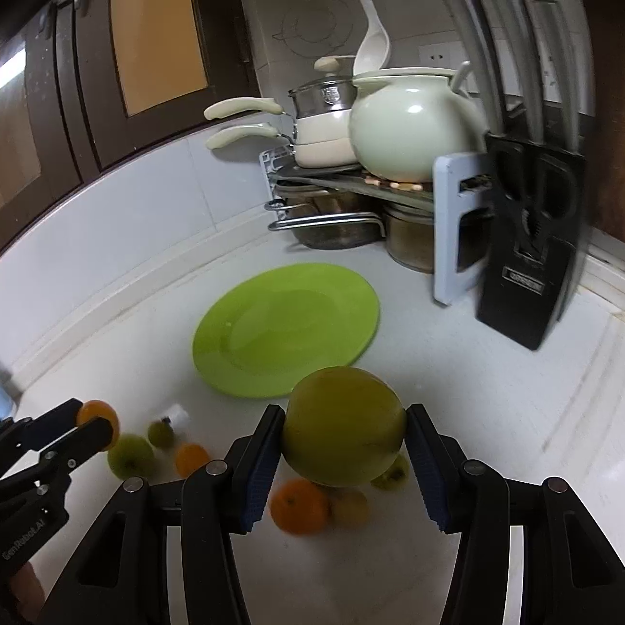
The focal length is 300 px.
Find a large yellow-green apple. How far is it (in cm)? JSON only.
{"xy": [344, 426], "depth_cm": 9.6}
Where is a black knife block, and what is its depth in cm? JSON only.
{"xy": [533, 269], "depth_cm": 22.5}
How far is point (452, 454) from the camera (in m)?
0.083
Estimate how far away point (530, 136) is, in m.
0.147
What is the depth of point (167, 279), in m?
0.486
